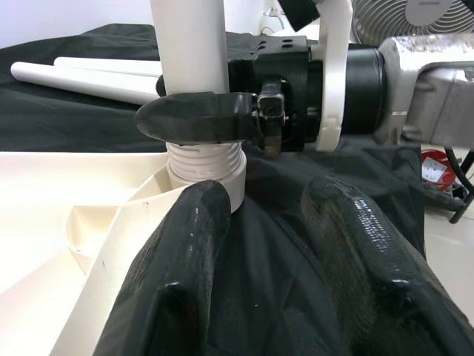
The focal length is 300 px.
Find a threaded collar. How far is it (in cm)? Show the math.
Position in the image: (204, 159)
Edge pixels: (168, 162), (241, 162)
Size in pixels = 241 - 168 = 73 px
Physical size ≈ 4.3 cm
Depth = focal length · physical size / size in pixels = 300 · 4.3 / 73 = 17.7 cm
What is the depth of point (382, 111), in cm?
14.5
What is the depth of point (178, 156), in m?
0.167
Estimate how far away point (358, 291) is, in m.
0.061
